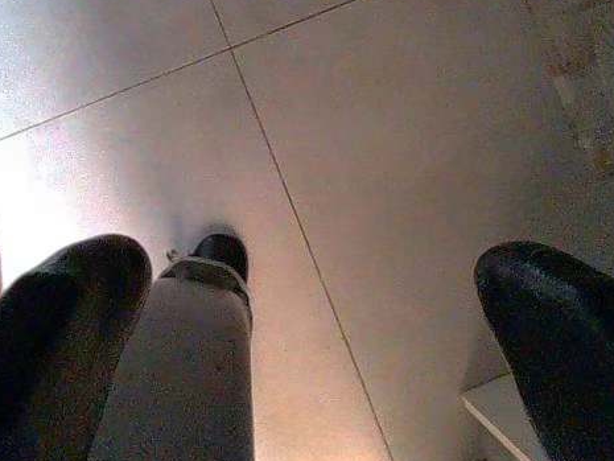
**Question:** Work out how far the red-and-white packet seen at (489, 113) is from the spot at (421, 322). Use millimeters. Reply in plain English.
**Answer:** I can't see the red-and-white packet here.

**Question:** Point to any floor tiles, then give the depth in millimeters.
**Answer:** (399, 122), 610 mm

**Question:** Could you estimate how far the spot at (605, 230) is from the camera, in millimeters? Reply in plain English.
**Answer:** Looks like 652 mm.

